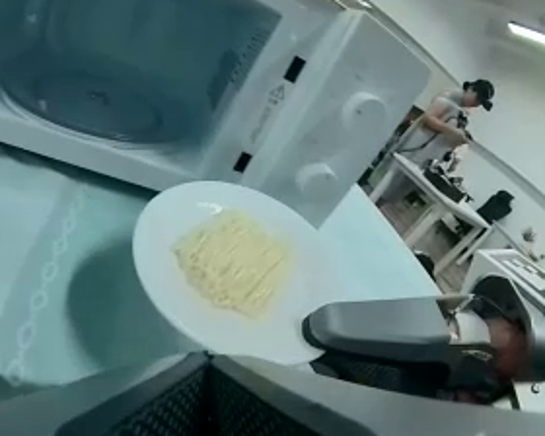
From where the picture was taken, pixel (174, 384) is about 0.083 metres away.
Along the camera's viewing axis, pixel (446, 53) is 4.363 metres out.
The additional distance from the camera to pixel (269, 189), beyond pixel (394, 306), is 0.112 metres.
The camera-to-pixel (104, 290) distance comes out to 0.193 metres.
